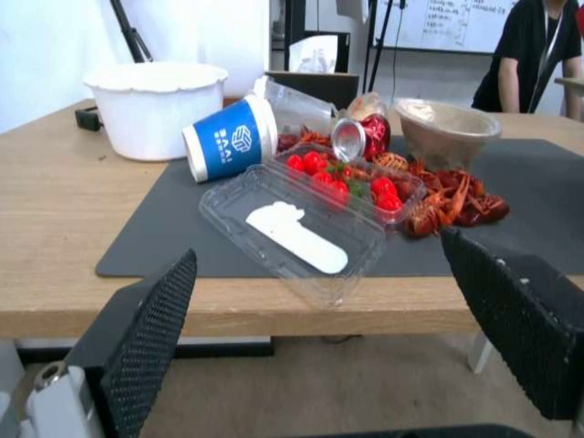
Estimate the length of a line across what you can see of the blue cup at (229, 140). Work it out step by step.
Physical size ≈ 12.2 cm
Endpoints: (188, 160), (274, 119)
Apparent size = √((274 - 188)² + (160 - 119)²) = 95 px
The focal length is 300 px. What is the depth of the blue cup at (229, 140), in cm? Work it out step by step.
Depth = focal length · physical size / apparent size = 300 · 12.2 / 95 = 38.5 cm
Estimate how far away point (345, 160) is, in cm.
42.1
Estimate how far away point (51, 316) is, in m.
0.219
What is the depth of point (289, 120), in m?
0.520
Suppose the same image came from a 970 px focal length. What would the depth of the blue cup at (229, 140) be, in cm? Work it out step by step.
Depth = focal length · physical size / apparent size = 970 · 12.2 / 95 = 124.6 cm
